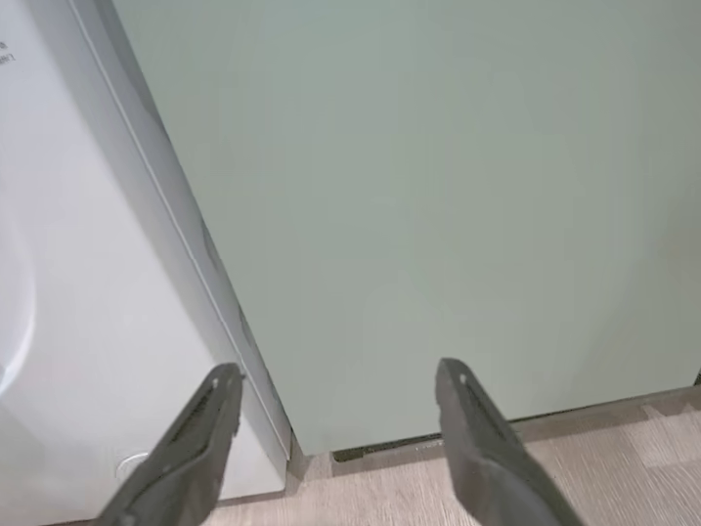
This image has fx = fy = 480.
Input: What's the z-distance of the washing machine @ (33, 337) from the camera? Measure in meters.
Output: 0.354 m or so.
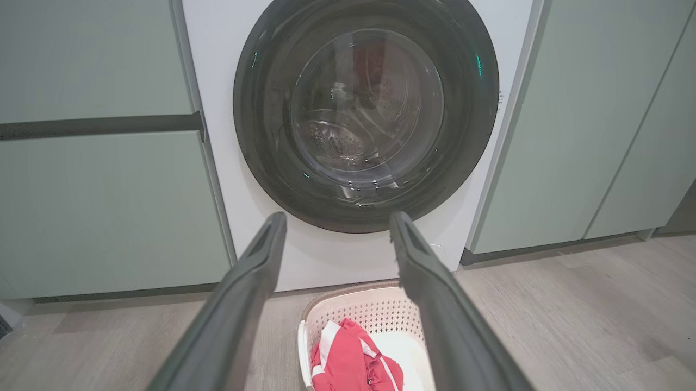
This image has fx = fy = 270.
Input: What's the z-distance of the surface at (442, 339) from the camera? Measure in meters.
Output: 0.061 m or so.
